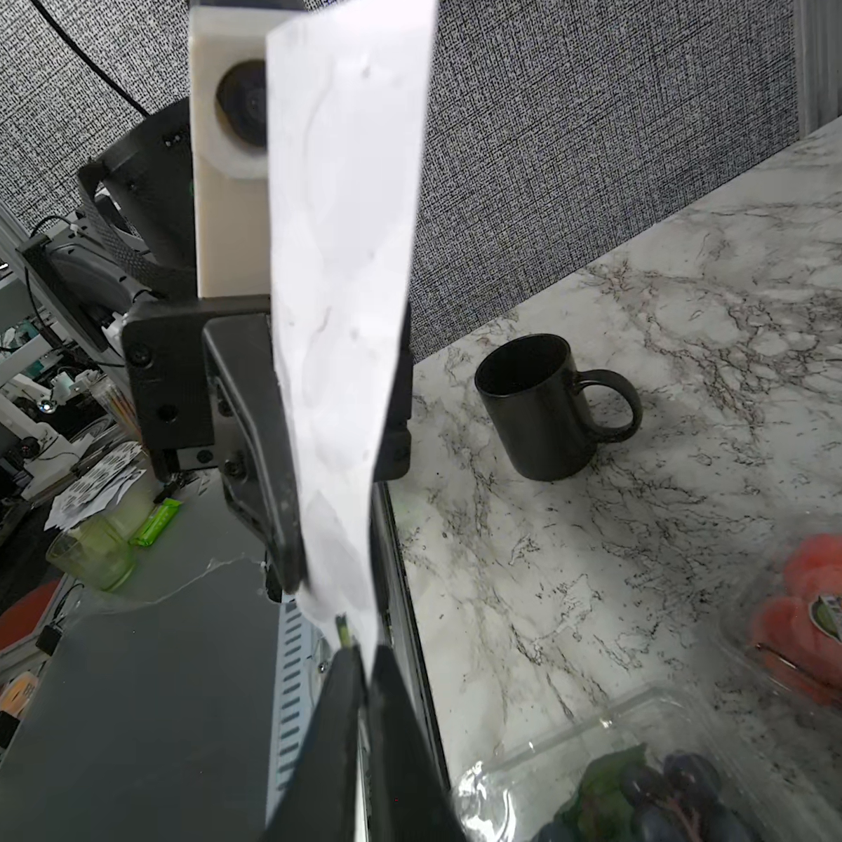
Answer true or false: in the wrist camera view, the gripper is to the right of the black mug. False.
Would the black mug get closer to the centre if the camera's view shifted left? No.
